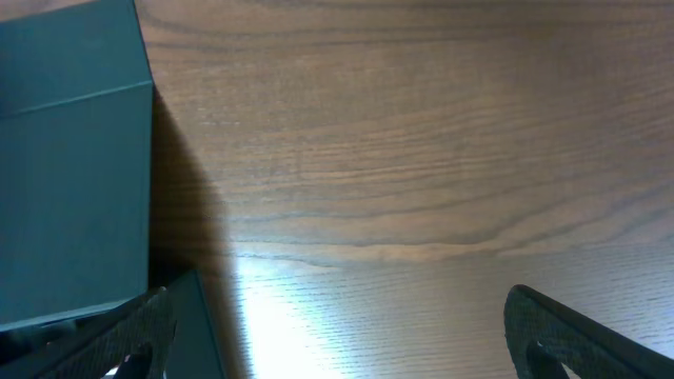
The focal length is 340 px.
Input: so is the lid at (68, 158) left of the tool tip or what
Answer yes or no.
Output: yes
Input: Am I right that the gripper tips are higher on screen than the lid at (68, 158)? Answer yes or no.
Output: no
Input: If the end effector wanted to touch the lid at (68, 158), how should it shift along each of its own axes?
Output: left 21.7cm; down 2.1cm; forward 18.7cm
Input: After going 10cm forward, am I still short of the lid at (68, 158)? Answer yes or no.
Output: yes
